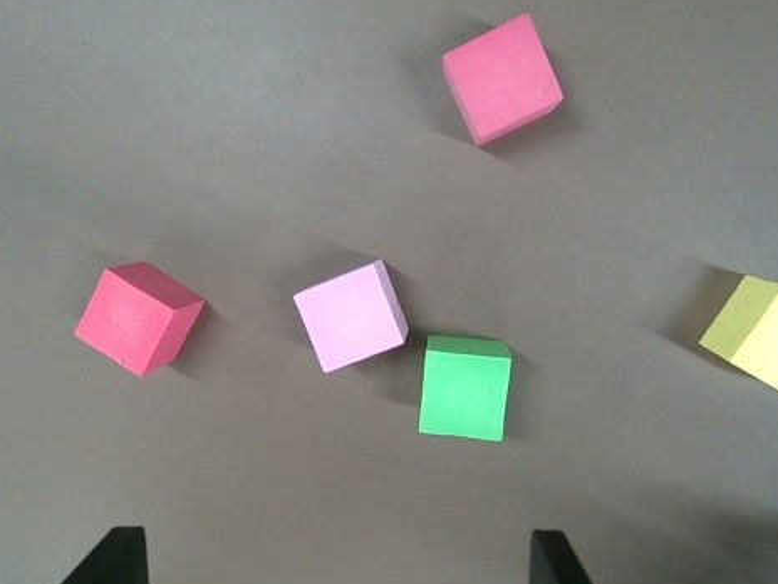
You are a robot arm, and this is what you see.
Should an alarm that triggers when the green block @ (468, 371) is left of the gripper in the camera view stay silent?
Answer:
yes
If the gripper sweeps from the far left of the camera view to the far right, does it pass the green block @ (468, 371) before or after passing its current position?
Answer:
after
